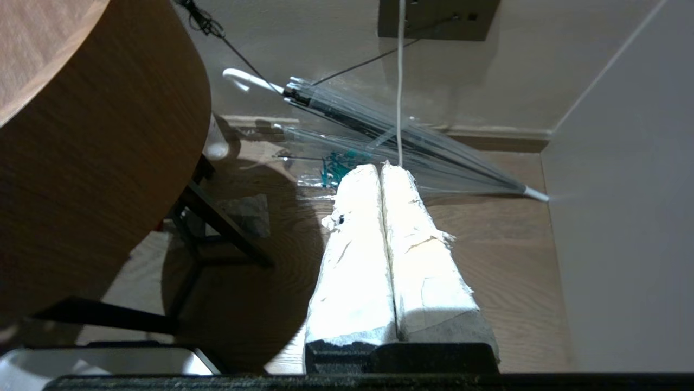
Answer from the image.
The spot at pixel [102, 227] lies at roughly 10.5 in from the camera.
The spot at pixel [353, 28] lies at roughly 21.9 in from the camera.
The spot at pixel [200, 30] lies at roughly 22.1 in from the camera.
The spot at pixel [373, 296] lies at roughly 2.9 in from the camera.
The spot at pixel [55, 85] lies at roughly 7.5 in from the camera.
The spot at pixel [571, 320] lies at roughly 26.2 in from the camera.
